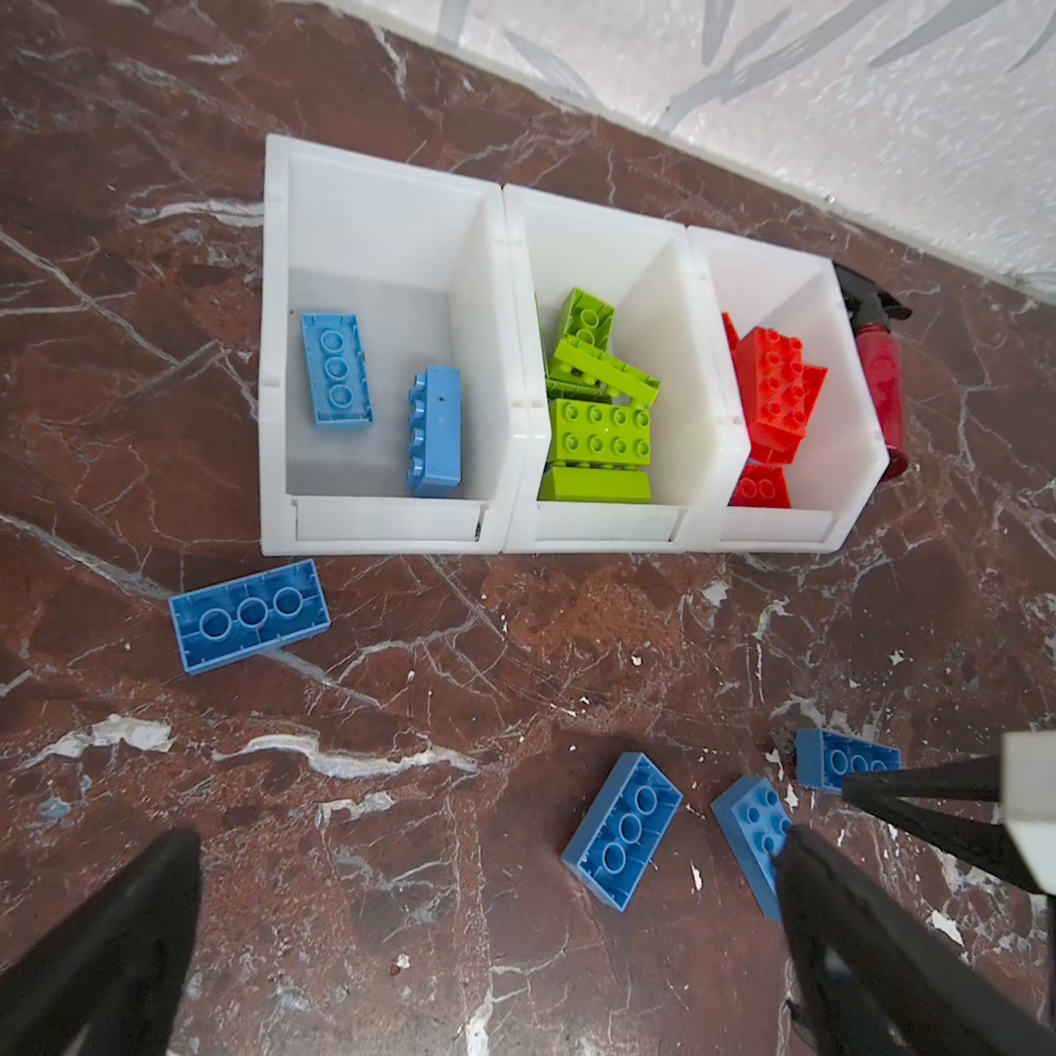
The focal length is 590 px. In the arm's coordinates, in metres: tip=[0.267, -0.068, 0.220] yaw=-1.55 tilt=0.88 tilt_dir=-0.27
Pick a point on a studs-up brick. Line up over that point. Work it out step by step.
Studs-up brick: at (751, 816)
Spot straight below the gripper: (334, 803)
Error right in the image ~ 0.226 m
Error up in the image ~ -0.011 m
Image right, in the arm's axes = (cos(yaw), sin(yaw)) = (cos(-1.55), sin(-1.55)) = (0.021, -1.000)
Image up, in the arm's axes = (-sin(yaw), cos(yaw)) = (1.000, 0.021)
Move = error right * image right + error up * image up = 0.226 * (0.021, -1.000) + (-0.011) * (1.000, 0.021) = (-0.006, -0.226) m
Goal = tip + move = (0.267, -0.068) + (-0.006, -0.226) = (0.261, -0.294) m
Distance to move = sqrt((-0.006)**2 + (-0.226)**2) = 0.226 m
Lined up to begin with (within 0.02 m)? 0.226 >= 0.02, so no
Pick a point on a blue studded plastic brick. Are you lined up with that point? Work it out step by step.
Blue studded plastic brick: at (611, 848)
Spot straight below the gripper: (334, 803)
Error right in the image ~ 0.138 m
Error up in the image ~ -0.022 m
Image right, in the arm's axes = (cos(yaw), sin(yaw)) = (cos(-1.55), sin(-1.55)) = (0.021, -1.000)
Image up, in the arm's axes = (-sin(yaw), cos(yaw)) = (1.000, 0.021)
Move = error right * image right + error up * image up = 0.138 * (0.021, -1.000) + (-0.022) * (1.000, 0.021) = (-0.019, -0.138) m
Goal = tip + move = (0.267, -0.068) + (-0.019, -0.138) = (0.248, -0.206) m
Distance to move = sqrt((-0.019)**2 + (-0.138)**2) = 0.139 m
Lined up (within 0.02 m)? 0.139 >= 0.02, so no
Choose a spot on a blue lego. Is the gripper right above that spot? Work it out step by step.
Blue lego: at (335, 361)
Spot straight below the gripper: (334, 803)
Error right in the image ~ -0.020 m
Error up in the image ~ 0.212 m
Image right, in the arm's axes = (cos(yaw), sin(yaw)) = (cos(-1.55), sin(-1.55)) = (0.021, -1.000)
Image up, in the arm's axes = (-sin(yaw), cos(yaw)) = (1.000, 0.021)
Move = error right * image right + error up * image up = -0.020 * (0.021, -1.000) + 0.212 * (1.000, 0.021) = (0.212, 0.024) m
Goal = tip + move = (0.267, -0.068) + (0.212, 0.024) = (0.479, -0.044) m
Distance to move = sqrt(0.212**2 + 0.024**2) = 0.213 m
Lined up (within 0.02 m)? 0.213 >= 0.02, so no
